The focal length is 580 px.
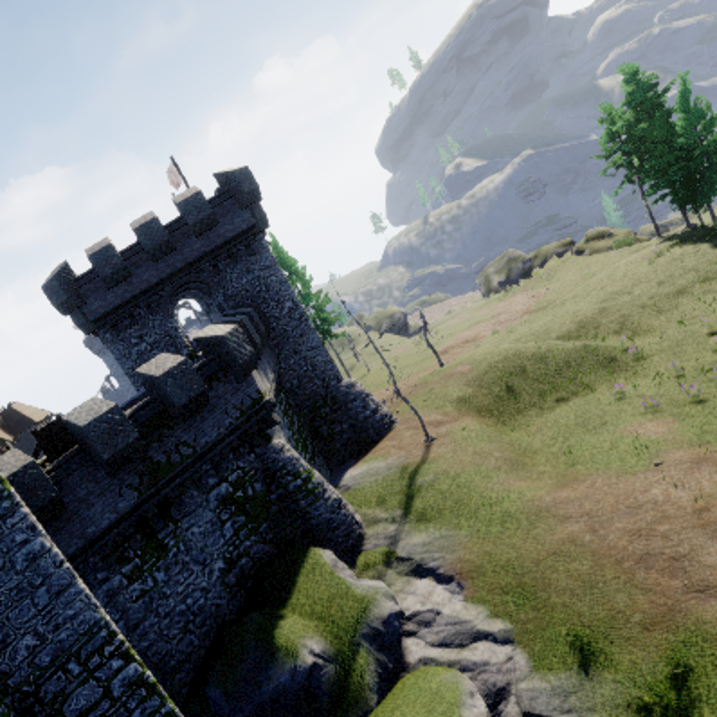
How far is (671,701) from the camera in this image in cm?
1267

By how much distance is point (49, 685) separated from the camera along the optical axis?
436 inches

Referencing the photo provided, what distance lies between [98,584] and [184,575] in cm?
300

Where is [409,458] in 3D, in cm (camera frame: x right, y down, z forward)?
(216, 465, 2661)

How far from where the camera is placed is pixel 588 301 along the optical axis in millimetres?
40514

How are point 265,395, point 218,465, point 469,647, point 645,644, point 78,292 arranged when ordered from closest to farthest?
point 645,644
point 469,647
point 218,465
point 265,395
point 78,292

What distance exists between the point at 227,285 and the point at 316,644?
738 inches

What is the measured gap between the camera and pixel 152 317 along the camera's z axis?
2871 cm

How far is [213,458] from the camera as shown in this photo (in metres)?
20.1

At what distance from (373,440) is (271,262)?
1092cm

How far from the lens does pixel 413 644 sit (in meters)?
17.3

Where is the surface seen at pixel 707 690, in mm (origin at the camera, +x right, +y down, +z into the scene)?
(7000, 6847, 12451)

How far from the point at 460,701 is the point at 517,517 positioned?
7158 mm

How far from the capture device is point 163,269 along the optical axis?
28.3 metres

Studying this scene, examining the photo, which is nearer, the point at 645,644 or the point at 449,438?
the point at 645,644

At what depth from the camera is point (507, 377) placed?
3131 cm

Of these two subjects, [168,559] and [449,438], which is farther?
[449,438]

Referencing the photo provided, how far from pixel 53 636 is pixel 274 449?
11.4m

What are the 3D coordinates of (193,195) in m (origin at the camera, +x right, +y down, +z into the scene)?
(-8.23, -7.92, 28.02)

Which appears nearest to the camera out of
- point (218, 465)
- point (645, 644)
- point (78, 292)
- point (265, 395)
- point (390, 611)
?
point (645, 644)

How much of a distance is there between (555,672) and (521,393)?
672 inches

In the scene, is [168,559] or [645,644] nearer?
[645,644]

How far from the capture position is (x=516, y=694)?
48.4 feet
